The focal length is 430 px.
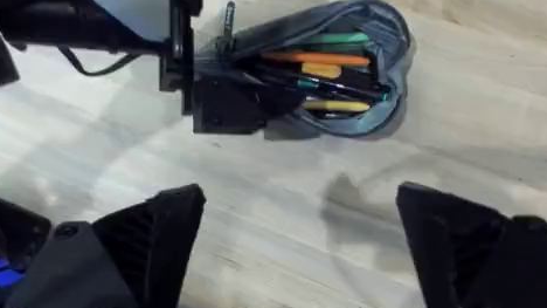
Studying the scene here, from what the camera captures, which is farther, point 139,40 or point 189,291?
point 189,291

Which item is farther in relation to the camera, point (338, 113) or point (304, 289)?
point (304, 289)

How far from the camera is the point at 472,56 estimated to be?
0.441 m

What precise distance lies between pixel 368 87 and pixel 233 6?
0.515ft

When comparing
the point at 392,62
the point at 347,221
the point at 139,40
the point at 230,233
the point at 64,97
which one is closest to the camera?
the point at 139,40

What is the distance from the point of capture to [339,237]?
0.477 metres

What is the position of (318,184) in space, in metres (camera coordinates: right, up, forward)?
(0.051, -0.035, 0.483)

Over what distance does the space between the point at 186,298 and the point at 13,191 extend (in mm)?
275

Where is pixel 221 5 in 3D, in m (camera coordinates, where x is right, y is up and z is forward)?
(-0.060, 0.174, 0.510)

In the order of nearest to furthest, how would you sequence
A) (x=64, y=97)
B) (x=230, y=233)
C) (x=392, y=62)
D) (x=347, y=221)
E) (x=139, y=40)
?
1. (x=139, y=40)
2. (x=392, y=62)
3. (x=347, y=221)
4. (x=230, y=233)
5. (x=64, y=97)

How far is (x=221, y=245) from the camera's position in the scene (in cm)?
51.2

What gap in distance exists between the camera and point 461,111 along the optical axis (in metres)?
0.444

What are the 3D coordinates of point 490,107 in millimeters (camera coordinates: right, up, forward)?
(227, 49, 436)

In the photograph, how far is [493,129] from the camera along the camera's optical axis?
0.436 meters

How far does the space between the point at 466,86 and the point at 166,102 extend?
1.129ft

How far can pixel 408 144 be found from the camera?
0.457m

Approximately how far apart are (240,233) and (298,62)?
209 millimetres

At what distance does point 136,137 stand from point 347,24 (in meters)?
0.290

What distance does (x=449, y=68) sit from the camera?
0.447m

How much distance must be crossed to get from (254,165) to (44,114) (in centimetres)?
28.8

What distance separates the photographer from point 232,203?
1.668ft

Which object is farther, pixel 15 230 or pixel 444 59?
pixel 15 230

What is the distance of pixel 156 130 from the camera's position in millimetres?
532
